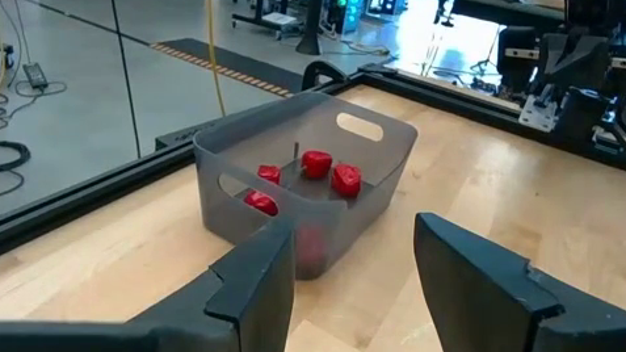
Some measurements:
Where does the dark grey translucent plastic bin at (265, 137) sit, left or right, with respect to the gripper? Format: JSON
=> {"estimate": "left"}
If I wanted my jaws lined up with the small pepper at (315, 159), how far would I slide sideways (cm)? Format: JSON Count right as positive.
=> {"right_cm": -1.0}
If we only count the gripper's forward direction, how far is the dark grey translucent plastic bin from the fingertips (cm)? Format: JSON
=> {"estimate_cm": 32.3}
